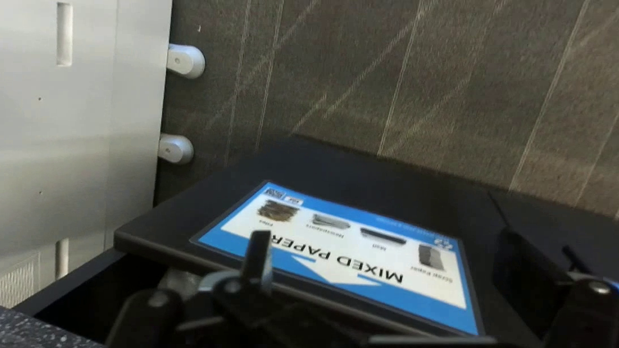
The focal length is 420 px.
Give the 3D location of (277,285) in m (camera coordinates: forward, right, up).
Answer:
(0.376, -0.029, -0.102)

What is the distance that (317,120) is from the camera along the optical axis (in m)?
1.040

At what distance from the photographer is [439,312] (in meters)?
0.387

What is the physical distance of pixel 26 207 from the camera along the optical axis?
2.414 ft

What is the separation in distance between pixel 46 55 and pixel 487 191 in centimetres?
87.3

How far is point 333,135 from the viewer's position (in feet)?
3.411

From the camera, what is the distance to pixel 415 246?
0.523 meters

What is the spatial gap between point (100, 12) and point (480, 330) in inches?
32.19

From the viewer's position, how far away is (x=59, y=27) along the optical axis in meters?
0.708

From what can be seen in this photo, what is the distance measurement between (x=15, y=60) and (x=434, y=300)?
2.273 ft

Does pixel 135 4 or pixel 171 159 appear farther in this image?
pixel 171 159

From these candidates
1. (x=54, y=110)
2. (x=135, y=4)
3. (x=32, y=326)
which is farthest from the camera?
(x=135, y=4)

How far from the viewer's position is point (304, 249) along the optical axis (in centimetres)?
45.1

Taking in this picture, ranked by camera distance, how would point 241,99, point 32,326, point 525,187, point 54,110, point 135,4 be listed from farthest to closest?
point 241,99 > point 525,187 > point 135,4 > point 54,110 > point 32,326

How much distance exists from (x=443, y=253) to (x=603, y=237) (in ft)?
1.396

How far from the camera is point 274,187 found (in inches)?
24.81

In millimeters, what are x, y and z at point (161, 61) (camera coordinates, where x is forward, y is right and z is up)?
(1025, -362, 275)

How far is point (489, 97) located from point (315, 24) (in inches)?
16.85

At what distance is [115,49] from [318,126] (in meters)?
0.477

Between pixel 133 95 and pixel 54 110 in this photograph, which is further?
pixel 133 95

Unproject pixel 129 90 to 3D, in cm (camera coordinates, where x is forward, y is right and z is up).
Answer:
(92.8, -40.1, 18.4)

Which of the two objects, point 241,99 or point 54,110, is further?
point 241,99

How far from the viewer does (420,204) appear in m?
0.700
